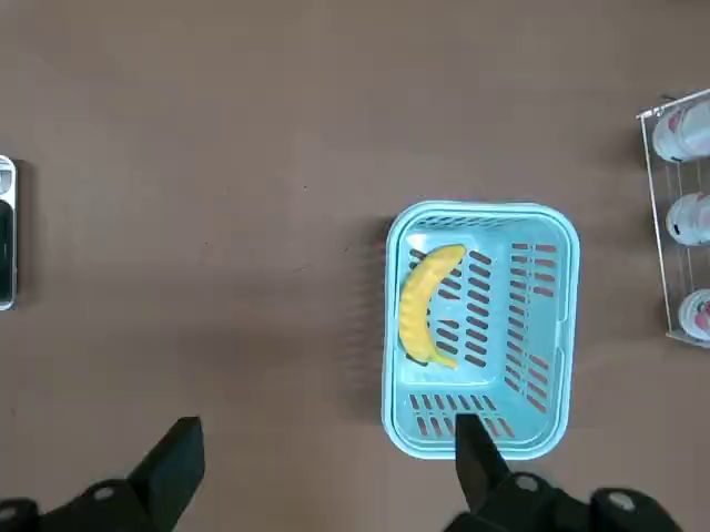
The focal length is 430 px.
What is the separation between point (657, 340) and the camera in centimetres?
60.8

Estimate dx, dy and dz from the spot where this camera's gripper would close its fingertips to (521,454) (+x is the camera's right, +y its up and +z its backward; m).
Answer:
(0.189, -0.150, -0.310)

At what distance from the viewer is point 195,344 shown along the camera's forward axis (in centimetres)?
59.2

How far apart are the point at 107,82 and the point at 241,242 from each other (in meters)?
0.274

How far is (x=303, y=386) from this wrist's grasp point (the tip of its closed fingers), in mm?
463

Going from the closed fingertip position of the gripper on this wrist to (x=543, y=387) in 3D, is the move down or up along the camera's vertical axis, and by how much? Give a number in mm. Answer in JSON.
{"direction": "down", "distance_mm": 83}

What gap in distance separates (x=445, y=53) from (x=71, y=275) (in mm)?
588

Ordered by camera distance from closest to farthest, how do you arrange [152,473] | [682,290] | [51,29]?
[152,473]
[51,29]
[682,290]

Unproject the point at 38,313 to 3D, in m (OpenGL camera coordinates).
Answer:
(-0.435, -0.062, -0.583)

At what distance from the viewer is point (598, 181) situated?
23.15 inches

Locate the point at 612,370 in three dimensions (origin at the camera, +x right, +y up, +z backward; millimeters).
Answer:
(367, -147, -610)

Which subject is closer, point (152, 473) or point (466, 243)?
point (152, 473)

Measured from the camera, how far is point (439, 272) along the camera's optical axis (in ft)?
1.849

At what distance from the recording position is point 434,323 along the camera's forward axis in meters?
0.599

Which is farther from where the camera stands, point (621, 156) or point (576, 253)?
point (621, 156)

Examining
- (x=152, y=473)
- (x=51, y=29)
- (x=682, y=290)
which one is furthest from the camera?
(x=682, y=290)

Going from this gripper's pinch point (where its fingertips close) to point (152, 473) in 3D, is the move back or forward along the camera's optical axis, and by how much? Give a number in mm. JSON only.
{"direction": "back", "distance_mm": 47}

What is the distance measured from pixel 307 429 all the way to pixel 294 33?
1.772 ft

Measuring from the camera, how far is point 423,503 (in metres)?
0.617

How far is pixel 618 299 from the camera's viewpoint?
0.602 meters

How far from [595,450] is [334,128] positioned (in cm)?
59.1

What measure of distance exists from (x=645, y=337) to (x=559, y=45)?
423 millimetres

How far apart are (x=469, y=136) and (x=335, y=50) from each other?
0.213 metres

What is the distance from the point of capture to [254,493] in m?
0.609

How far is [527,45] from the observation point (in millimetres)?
572

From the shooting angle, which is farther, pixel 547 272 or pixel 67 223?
pixel 67 223

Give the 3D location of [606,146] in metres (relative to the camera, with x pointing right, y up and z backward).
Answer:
(0.342, 0.166, -0.584)
